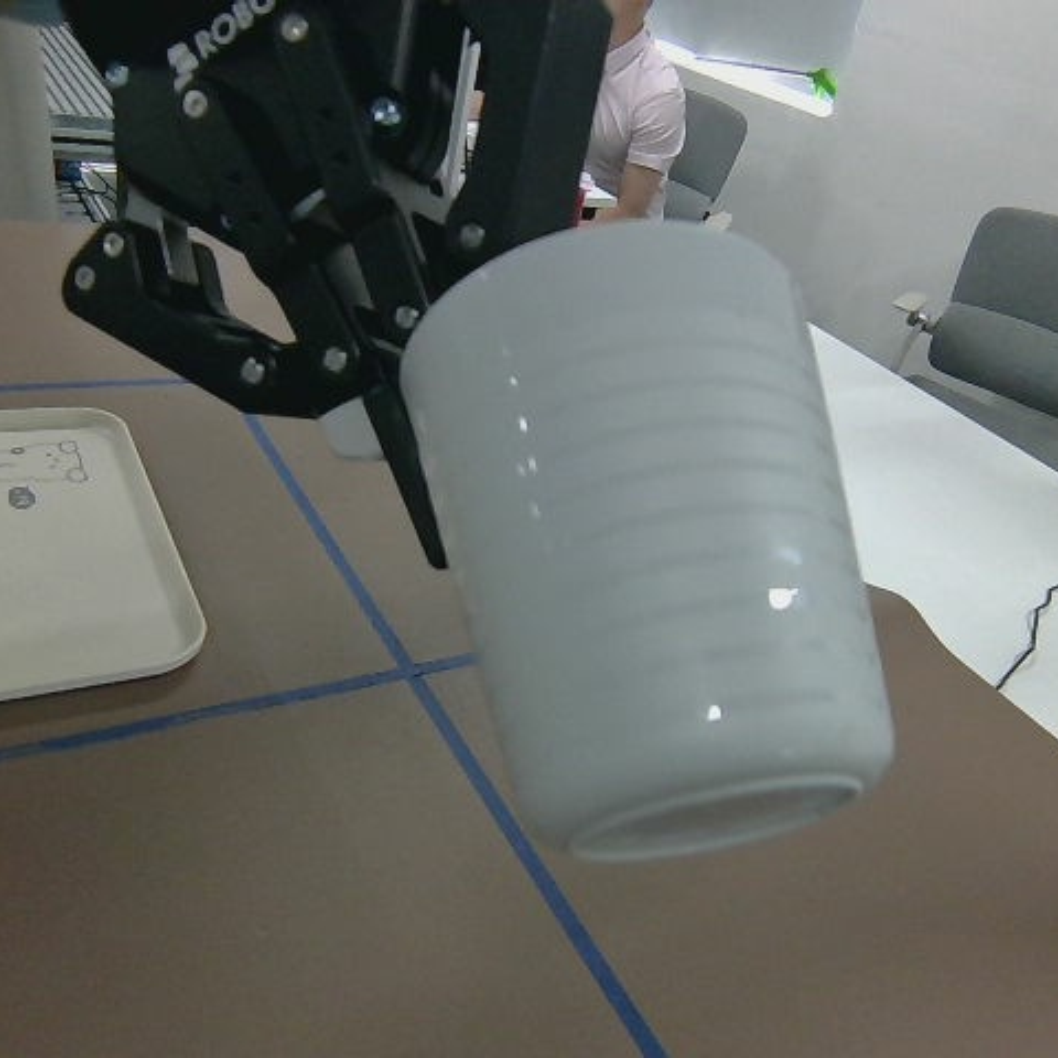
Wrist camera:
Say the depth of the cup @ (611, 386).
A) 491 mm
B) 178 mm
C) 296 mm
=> B
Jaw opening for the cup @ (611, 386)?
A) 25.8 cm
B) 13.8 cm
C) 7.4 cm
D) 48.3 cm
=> C
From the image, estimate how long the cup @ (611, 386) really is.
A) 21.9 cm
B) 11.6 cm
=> B
